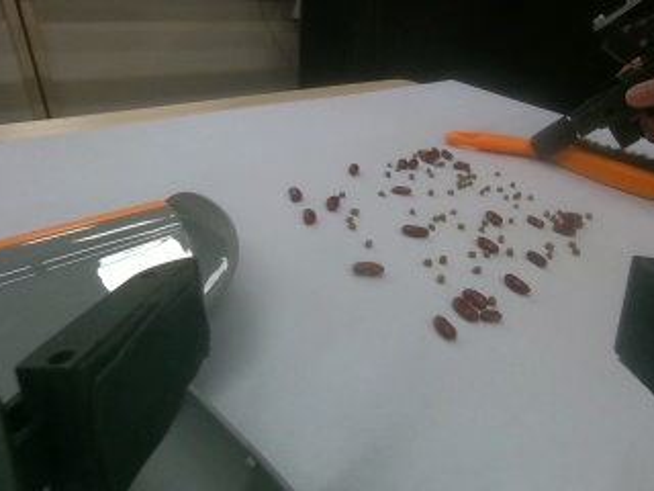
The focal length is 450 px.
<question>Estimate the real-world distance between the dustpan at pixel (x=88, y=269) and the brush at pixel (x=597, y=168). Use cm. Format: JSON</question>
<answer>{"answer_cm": 41.5}</answer>
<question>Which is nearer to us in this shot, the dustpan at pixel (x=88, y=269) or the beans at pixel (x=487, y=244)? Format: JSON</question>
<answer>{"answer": "dustpan"}</answer>
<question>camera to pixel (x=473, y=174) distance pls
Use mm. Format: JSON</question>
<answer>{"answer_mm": 377}</answer>
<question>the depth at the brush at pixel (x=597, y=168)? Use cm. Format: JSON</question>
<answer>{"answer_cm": 39.4}</answer>
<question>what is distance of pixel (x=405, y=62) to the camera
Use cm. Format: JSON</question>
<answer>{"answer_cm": 131.7}</answer>
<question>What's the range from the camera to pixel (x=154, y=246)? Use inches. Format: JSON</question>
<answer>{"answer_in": 10.0}</answer>
